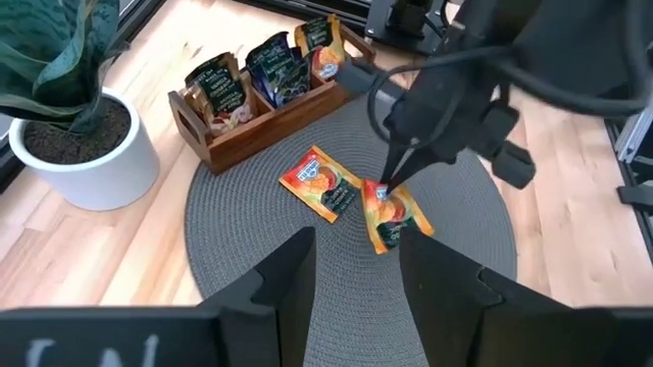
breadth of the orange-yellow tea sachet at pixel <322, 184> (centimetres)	7
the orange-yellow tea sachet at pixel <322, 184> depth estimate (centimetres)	37
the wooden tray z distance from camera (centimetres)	33
